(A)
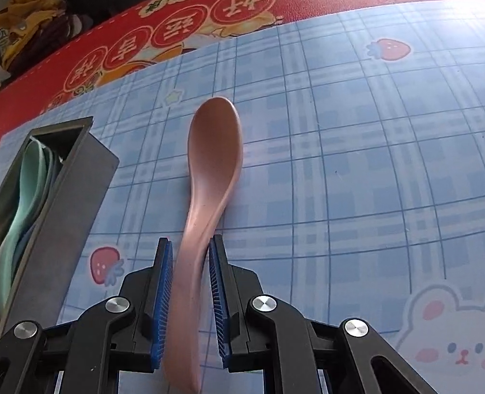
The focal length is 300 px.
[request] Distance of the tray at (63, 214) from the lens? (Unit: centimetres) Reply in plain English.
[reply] 15.3 centimetres or so.
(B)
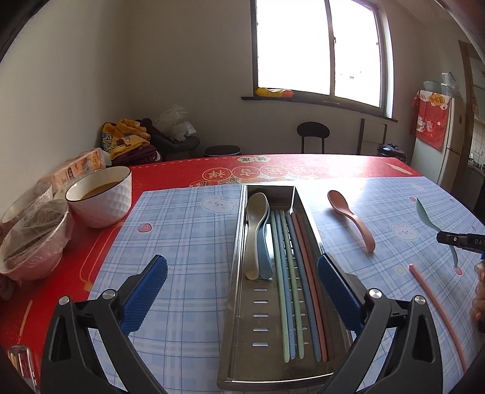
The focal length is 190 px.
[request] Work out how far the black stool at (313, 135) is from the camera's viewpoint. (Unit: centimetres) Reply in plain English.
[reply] It's 120.0 centimetres away.
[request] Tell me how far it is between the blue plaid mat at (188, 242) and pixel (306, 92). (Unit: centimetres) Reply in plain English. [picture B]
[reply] My estimate is 147.2 centimetres.
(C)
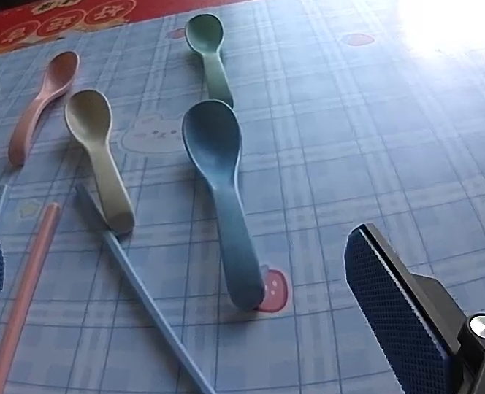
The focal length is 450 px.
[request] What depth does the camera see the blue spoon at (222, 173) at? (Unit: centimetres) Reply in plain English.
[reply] 25.6 centimetres or so.
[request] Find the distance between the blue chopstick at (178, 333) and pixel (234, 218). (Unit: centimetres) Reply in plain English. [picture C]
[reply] Close to 6.1 centimetres.
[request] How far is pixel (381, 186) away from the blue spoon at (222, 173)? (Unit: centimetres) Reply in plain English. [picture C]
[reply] It comes to 9.1 centimetres.
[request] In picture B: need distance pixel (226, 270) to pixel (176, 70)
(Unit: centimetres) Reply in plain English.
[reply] That's roughly 126.4 centimetres.
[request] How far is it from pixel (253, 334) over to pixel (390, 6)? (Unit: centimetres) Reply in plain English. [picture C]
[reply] Roughly 35.3 centimetres.
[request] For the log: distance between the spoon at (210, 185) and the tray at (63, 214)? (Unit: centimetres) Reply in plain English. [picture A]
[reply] Estimated: 9.2 centimetres.
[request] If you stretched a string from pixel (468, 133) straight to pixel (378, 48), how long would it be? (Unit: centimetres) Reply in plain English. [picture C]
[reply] I'd say 12.8 centimetres.
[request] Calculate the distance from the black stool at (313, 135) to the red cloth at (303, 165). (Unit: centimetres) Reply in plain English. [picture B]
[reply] Roughly 85.7 centimetres in a straight line.
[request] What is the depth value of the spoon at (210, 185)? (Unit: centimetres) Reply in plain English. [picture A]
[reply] About 13.9 centimetres from the camera.
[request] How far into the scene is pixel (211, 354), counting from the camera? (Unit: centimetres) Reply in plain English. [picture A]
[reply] I'd say 11.7 centimetres.
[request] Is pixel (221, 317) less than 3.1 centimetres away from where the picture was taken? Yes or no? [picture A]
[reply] No.
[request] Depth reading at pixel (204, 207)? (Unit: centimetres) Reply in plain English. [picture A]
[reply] Around 13.3 centimetres.
